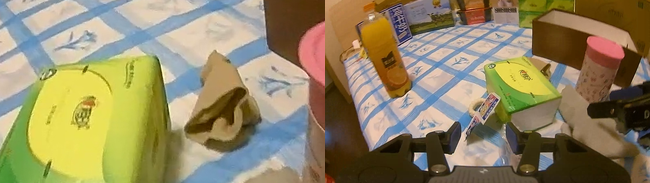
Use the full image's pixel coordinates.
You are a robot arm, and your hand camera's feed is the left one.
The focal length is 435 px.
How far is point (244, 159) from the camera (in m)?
0.336
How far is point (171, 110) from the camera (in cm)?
39.7
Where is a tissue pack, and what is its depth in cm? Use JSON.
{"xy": [86, 145], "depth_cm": 26.1}
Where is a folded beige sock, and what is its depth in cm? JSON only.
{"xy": [221, 104], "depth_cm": 34.3}
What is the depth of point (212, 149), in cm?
35.1
